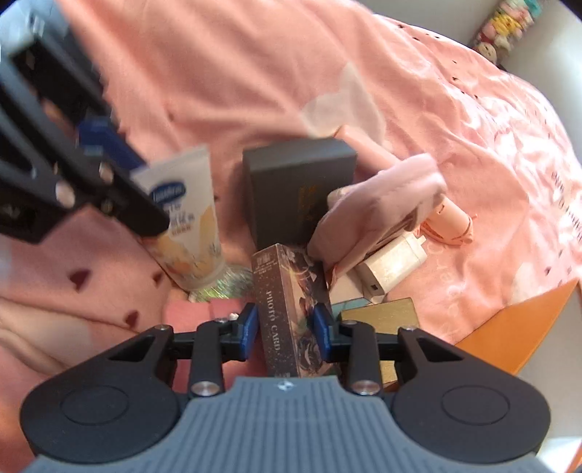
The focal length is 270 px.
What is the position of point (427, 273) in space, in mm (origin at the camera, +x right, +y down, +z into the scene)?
(136, 27, 236)

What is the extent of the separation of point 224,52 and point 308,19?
0.279 ft

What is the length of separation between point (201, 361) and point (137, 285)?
105mm

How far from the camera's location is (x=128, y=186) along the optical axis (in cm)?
9.1

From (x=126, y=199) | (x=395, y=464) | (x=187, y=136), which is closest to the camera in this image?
(x=395, y=464)

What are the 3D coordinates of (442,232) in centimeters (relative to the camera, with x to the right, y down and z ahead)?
(15.7, -1.3, 24.1)

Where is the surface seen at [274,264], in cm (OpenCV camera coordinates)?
(-0.6, 1.0, 14.8)

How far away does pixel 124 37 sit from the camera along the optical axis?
0.394 feet

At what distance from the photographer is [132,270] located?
0.146 meters

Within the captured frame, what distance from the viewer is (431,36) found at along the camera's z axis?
38.2cm

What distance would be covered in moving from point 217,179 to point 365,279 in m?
0.148

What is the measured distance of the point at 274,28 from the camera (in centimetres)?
15.9

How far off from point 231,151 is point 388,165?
0.126m

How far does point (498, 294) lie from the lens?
0.247 meters

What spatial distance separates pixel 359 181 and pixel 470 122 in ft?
0.774

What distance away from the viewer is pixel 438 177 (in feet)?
0.448

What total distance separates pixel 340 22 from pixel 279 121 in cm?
14.5

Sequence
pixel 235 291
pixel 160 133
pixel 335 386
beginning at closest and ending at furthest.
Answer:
pixel 335 386 → pixel 160 133 → pixel 235 291

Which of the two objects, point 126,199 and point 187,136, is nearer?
point 126,199

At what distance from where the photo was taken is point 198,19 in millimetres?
135

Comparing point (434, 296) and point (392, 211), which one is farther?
point (434, 296)

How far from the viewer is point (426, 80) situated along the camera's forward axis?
0.234m

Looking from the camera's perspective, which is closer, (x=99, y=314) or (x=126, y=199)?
(x=126, y=199)
